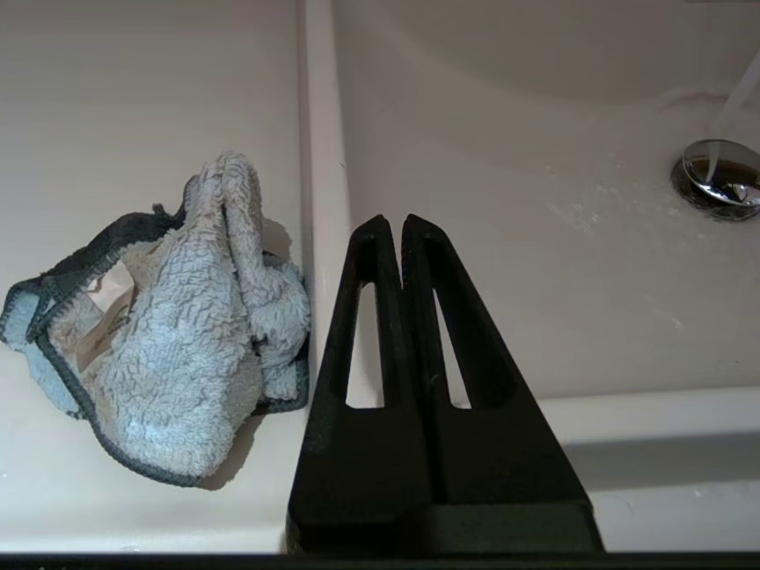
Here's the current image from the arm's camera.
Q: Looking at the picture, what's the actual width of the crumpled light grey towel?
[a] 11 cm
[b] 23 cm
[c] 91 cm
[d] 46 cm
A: a
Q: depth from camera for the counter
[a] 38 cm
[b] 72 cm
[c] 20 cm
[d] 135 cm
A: a
